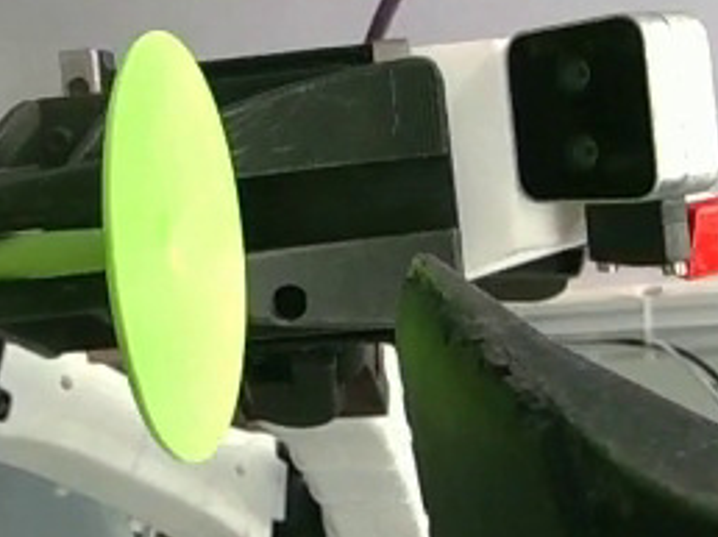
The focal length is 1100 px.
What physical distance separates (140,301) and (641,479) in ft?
0.340

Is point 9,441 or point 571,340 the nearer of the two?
point 9,441

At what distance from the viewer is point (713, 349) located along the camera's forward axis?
2.603ft

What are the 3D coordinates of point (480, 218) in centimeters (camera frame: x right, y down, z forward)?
(2.9, -1.3, 27.4)

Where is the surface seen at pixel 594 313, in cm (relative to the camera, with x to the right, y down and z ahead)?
(15.7, 2.8, 78.2)

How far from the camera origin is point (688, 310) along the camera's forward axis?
77.7 cm

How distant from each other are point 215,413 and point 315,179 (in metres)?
0.067

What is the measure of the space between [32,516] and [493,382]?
0.788m

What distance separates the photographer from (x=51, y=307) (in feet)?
0.659

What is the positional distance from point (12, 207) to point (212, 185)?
1.50 inches

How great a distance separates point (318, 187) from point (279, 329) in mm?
34

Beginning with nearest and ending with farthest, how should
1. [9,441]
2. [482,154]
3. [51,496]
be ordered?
[482,154] < [9,441] < [51,496]

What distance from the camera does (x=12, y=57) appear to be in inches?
27.56

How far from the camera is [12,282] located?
19.6cm

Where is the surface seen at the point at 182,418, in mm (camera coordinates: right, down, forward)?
(-29, 24, 178)

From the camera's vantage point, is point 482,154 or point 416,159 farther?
point 482,154

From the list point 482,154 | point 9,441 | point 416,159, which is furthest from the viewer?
point 9,441

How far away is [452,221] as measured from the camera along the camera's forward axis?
0.836ft

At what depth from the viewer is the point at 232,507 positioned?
0.561 m

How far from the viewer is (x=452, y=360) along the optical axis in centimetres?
11.0

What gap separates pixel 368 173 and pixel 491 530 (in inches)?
6.12

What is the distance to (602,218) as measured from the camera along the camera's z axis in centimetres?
26.7
